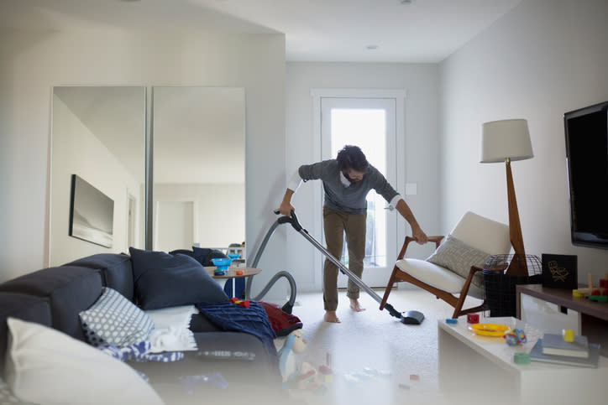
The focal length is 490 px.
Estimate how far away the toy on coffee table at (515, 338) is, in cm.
186.6
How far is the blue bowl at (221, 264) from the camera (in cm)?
332.2
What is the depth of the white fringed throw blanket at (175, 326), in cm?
193.1
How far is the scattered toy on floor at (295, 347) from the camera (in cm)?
212.1
